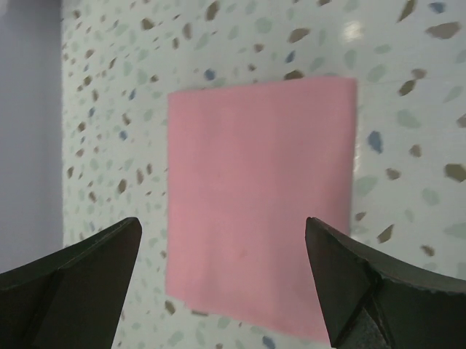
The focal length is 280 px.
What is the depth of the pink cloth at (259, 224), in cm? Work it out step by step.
True size ≈ 24.9 cm
Edges: (257, 325), (262, 84)
Apparent size = √((262 - 257)² + (325 - 84)²) = 241 px
Distance from the camera = focal length · true size / apparent size = 280 · 24.9 / 241 = 28.9 cm
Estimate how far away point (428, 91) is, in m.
0.218
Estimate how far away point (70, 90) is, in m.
0.452
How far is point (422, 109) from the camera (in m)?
0.220
